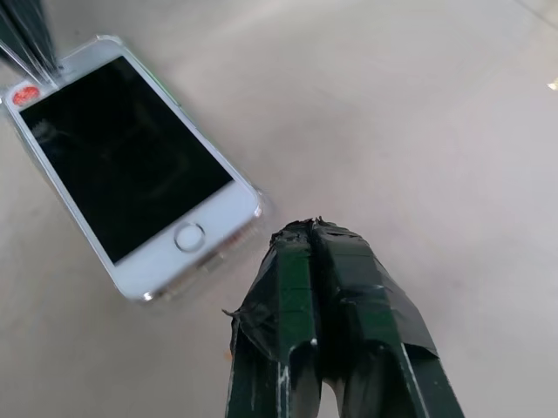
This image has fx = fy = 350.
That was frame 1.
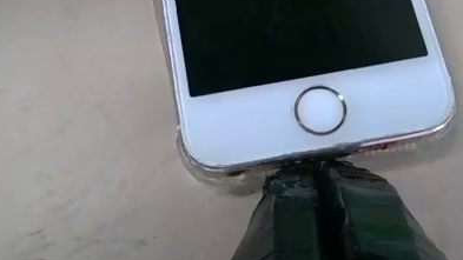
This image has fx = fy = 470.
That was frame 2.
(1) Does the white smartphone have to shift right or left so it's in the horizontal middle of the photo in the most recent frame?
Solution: left
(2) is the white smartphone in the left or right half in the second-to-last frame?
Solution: left
